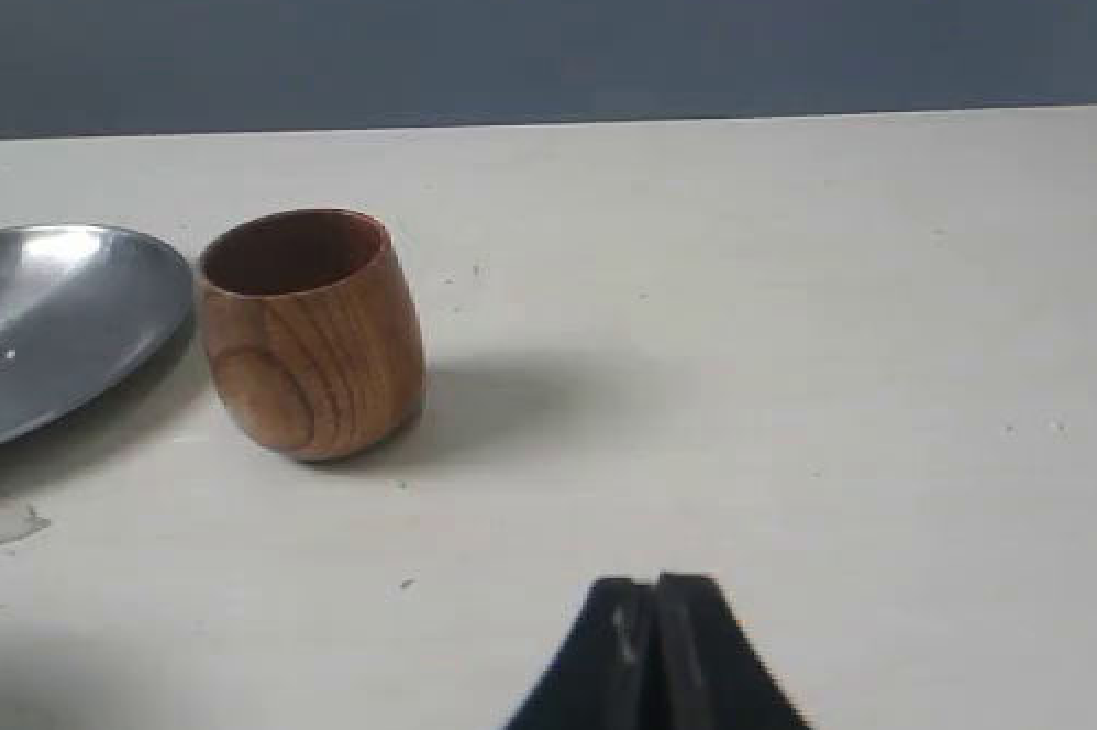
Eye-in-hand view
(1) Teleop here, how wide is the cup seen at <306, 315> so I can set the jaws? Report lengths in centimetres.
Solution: 7.1 cm
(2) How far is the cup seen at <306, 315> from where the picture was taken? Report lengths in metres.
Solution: 0.358 m
